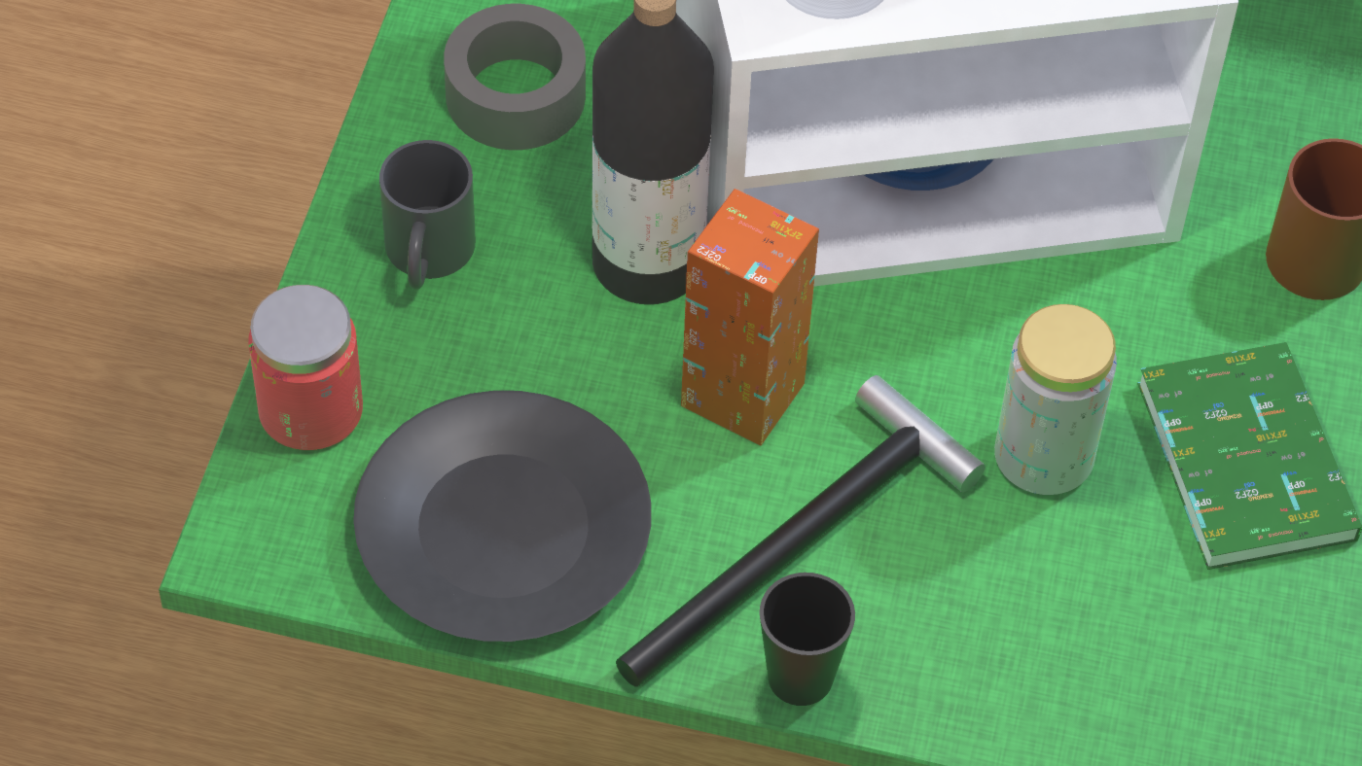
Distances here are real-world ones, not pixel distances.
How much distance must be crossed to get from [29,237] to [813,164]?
1.404 m

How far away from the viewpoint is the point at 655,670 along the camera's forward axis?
2369mm

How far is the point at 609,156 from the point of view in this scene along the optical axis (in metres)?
2.438

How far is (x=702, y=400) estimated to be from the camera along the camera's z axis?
8.179 feet

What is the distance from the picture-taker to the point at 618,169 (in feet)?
8.015

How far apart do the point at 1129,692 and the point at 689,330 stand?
0.413 m

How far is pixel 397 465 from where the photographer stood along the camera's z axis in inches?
96.92

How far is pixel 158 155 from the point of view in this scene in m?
3.679

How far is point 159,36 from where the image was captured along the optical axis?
12.392ft

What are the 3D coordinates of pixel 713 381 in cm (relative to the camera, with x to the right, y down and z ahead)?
(2.4, -0.1, 246.4)

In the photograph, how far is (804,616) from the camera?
7.753ft

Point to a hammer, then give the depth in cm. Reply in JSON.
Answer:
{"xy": [810, 523], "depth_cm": 243.0}

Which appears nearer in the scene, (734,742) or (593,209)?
(593,209)

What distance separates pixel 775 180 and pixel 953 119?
14.5 cm

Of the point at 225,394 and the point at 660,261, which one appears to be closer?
the point at 660,261

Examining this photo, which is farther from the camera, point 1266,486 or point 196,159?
point 196,159

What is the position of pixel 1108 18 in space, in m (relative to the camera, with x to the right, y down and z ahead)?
(0.306, -0.261, 2.374)

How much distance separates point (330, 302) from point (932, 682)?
51.7cm
